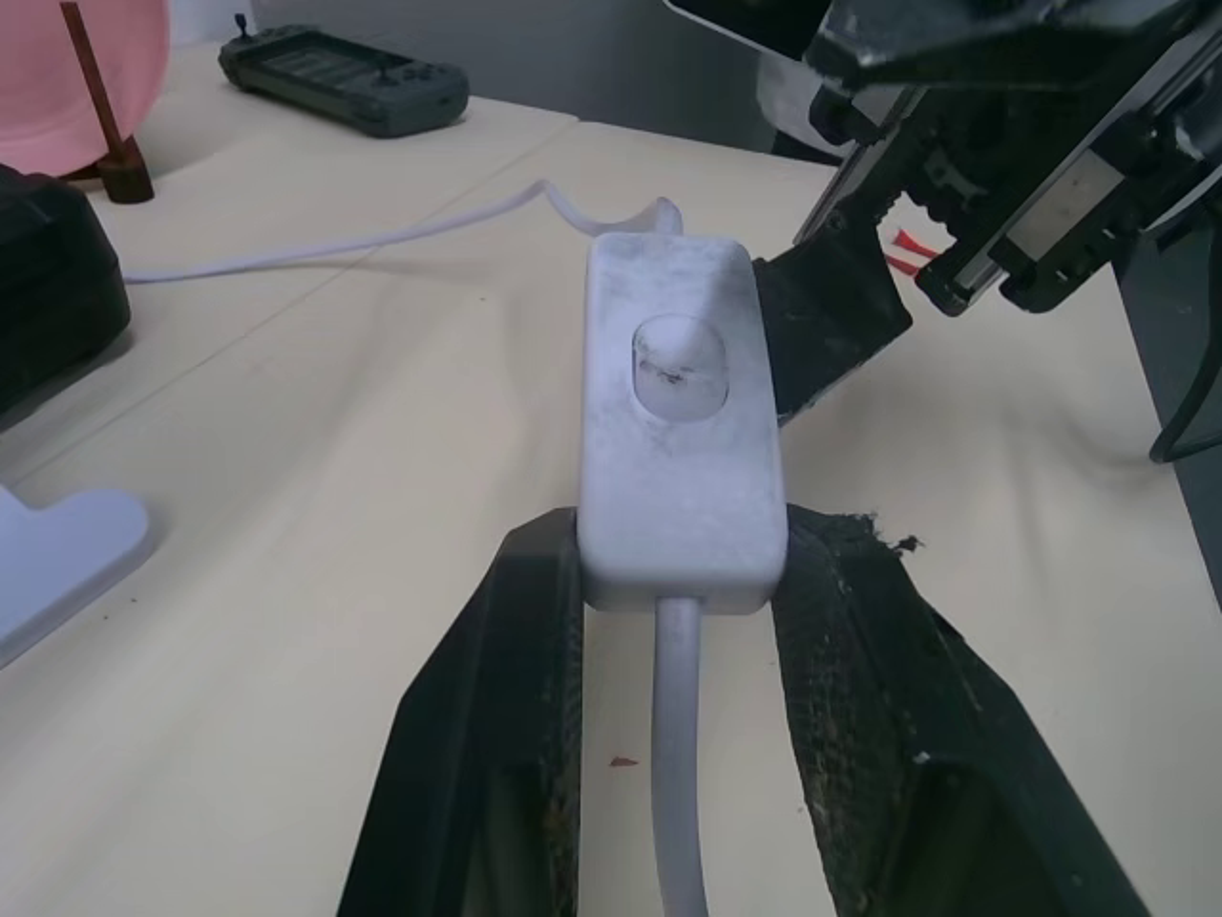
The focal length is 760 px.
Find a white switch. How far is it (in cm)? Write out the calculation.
Location: (678, 409)
Opposite edges: (583, 423), (776, 423)
Apparent size = 776 - 583 = 193 px
Real size ~ 2.4 cm
Depth = focal length * real size / apparent size = 760 * 2.4 / 193 = 9.5 cm
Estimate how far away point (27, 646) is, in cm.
20.6
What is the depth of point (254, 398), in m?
0.298
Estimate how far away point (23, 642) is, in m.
0.204
